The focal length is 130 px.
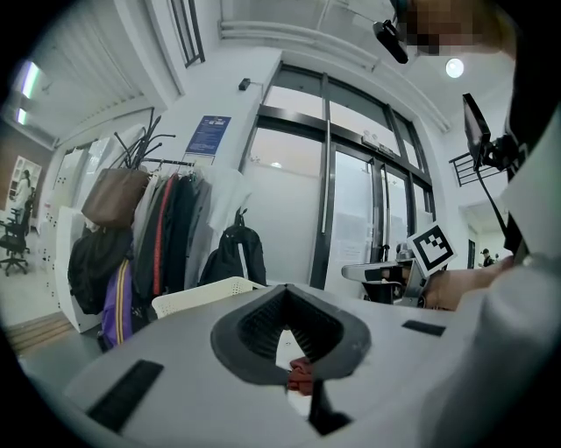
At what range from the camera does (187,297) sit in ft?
1.008

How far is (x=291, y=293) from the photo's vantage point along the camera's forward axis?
0.094 meters

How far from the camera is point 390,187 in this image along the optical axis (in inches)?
64.27

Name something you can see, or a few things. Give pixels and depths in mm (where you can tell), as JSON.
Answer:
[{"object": "basket", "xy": [202, 293], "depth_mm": 363}, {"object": "red towel", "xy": [300, 375]}]

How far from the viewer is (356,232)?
4.730 feet

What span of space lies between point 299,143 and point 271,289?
1774 millimetres

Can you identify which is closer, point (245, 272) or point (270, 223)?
point (245, 272)

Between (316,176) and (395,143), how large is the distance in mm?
2053

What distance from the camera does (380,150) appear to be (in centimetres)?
158.4

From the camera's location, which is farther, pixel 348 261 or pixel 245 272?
pixel 348 261

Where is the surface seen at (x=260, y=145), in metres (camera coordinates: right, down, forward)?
(-0.257, -0.897, 1.426)

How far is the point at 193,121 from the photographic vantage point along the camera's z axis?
955 mm

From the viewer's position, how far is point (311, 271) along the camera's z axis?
126.7 cm

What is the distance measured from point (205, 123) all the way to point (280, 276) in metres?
1.657

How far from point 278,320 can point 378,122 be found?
10.491 feet

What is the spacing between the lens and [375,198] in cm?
153.2

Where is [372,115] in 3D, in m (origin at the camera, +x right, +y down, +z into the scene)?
(1.763, -2.085, 1.857)

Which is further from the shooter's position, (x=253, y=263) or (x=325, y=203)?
(x=325, y=203)
